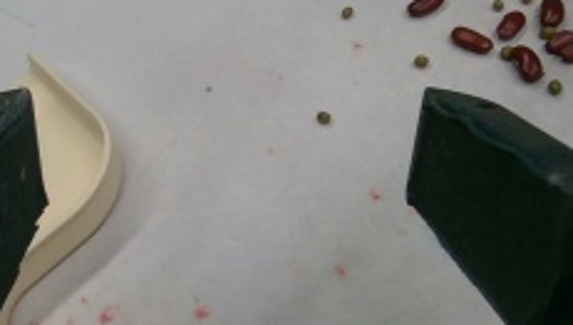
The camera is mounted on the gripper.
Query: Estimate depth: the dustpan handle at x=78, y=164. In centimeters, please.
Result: ~20.7 cm
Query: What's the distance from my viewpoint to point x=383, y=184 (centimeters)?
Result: ~18.7 cm
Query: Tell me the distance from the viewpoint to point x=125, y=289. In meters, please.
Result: ~0.175 m
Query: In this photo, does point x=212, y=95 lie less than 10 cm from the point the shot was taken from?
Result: no
